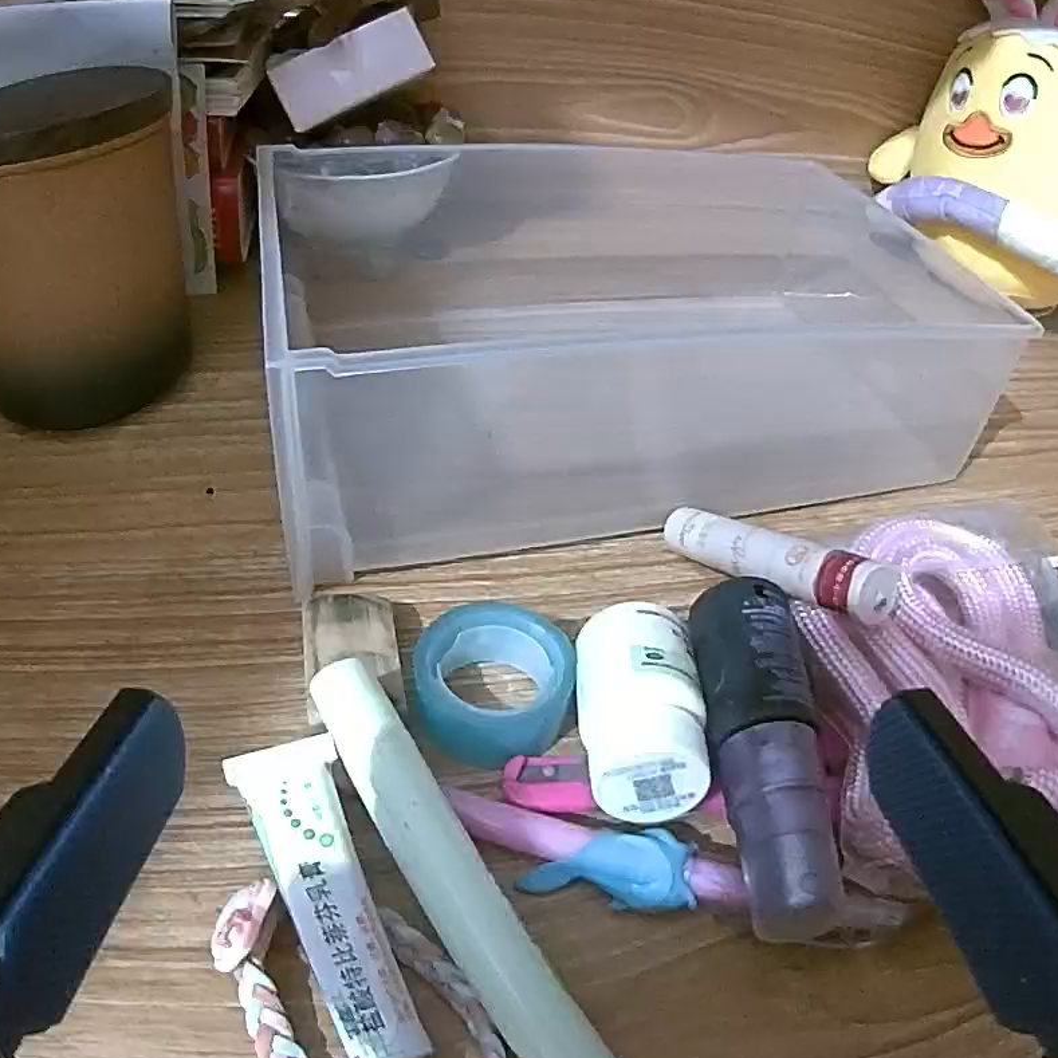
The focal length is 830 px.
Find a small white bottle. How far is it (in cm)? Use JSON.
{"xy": [642, 707], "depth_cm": 16.7}
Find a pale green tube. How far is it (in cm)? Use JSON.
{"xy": [538, 1015], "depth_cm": 12.8}
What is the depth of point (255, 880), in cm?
15.7
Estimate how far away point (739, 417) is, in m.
0.23
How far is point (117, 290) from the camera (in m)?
0.25
